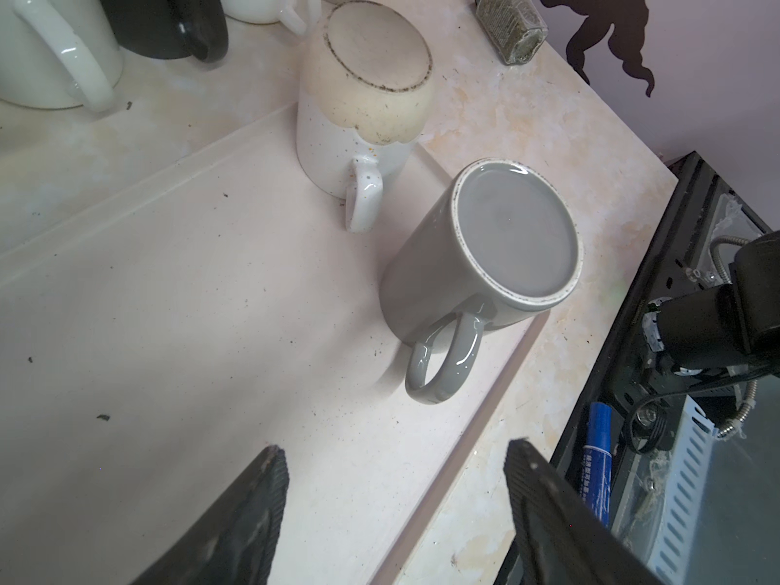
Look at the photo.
If the camera image were accidentally flipped horizontally once, which side of the gripper would the glossy grey ceramic mug at <504, 243> be on, right or left?
left
Tap the glossy grey ceramic mug at <504, 243> on its right side, camera view. Does the glossy grey ceramic mug at <504, 243> end up farther or closer, relative to the cream speckled mug at <366, 86>?
closer
Reading the photo as a north-up map, which of the glossy grey ceramic mug at <504, 243> or the cream speckled mug at <366, 86> would you reach first when walking in from its southern edge?
the glossy grey ceramic mug
